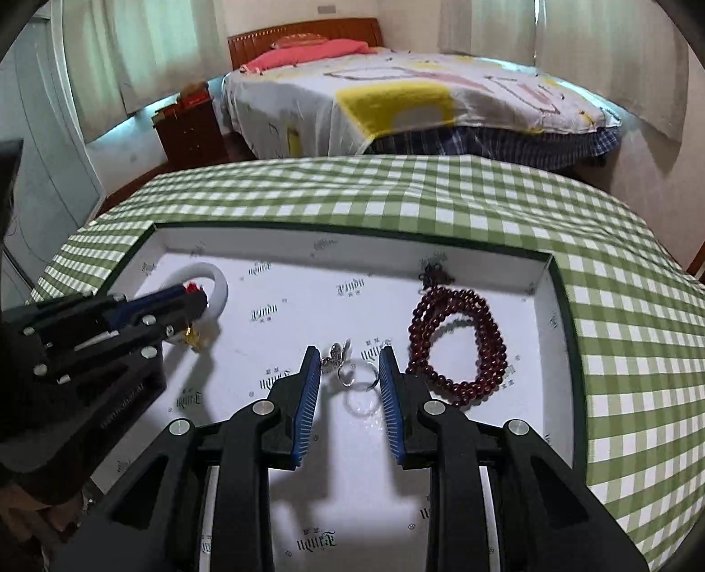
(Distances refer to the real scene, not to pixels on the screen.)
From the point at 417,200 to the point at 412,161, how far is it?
14.1 cm

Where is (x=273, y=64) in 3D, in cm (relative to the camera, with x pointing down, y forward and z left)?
(-147.9, 135.5, 52.5)

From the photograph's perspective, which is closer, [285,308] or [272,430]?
[272,430]

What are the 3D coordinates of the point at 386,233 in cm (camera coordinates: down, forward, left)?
(-3.2, 16.8, -2.1)

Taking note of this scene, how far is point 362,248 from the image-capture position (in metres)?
0.178

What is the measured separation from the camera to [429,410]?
75 millimetres

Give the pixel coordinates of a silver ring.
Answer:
(359,379)

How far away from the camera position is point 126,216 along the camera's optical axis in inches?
12.64

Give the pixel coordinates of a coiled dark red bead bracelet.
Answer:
(459, 348)

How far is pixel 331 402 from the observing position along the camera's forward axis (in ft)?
0.444

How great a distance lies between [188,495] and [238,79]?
1.928 meters

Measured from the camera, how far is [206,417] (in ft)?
0.431

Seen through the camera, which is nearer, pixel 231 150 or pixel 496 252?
pixel 496 252

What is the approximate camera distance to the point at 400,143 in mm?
418

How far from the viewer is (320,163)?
33.7 cm

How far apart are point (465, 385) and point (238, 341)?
135 millimetres

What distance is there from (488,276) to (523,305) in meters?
0.032

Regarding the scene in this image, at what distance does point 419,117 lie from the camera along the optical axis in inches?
15.75

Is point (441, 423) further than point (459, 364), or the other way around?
point (459, 364)
